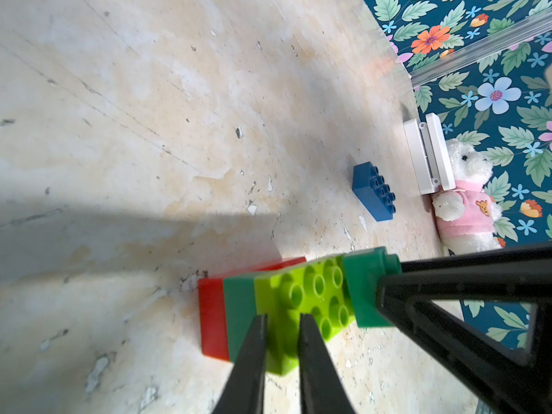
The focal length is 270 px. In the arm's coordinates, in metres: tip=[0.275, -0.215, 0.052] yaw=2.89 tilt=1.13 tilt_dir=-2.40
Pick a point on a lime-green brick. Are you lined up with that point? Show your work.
Lime-green brick: pixel (306, 296)
Spot straight below the gripper: (285, 327)
Error right in the image ≈ 0.002 m
Error up in the image ≈ 0.010 m
Image right, in the arm's axes = (cos(yaw), sin(yaw)) = (cos(2.89), sin(2.89)) = (-0.969, 0.249)
Image up, in the arm's axes = (-sin(yaw), cos(yaw)) = (-0.249, -0.969)
Move = error right · image right + error up · image up = 0.002 · (-0.969, 0.249) + 0.010 · (-0.249, -0.969) = (-0.004, -0.009) m
Goal = tip + move = (0.275, -0.215) + (-0.004, -0.009) = (0.271, -0.224) m
Distance to move = √((-0.004)² + (-0.009)²) = 0.010 m
Lined up (within 0.02 m)? 0.010 < 0.02, so yes
